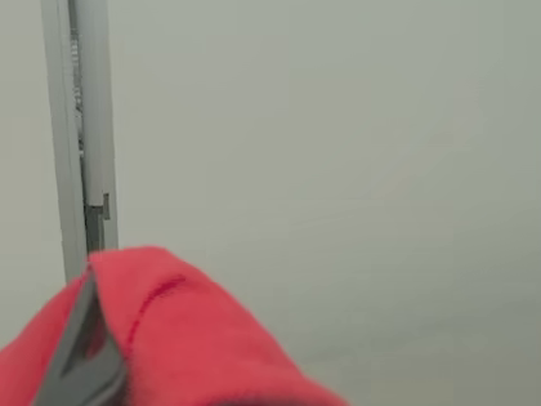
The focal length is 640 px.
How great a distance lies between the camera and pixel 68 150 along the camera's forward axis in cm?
72.0

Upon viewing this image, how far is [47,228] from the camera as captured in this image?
0.72 m

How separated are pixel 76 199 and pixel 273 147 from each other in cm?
27.1

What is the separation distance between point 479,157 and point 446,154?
0.208ft

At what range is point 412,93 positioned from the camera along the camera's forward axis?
93.5 centimetres

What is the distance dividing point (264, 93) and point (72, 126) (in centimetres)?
25.2

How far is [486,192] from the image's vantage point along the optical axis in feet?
3.44

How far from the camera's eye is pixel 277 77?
83.1 cm

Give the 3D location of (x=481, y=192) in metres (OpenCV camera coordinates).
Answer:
(0.307, -0.014, 1.043)

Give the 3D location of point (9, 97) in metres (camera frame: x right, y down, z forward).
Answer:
(-0.289, -0.120, 0.667)

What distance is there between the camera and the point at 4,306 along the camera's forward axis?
0.71m

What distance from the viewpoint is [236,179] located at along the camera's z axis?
0.84 metres

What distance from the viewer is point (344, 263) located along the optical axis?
95.9 centimetres

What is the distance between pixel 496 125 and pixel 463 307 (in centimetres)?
28.8

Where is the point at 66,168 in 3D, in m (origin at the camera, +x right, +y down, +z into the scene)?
(-0.241, -0.042, 0.723)

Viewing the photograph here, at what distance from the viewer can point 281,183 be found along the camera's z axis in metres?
0.88
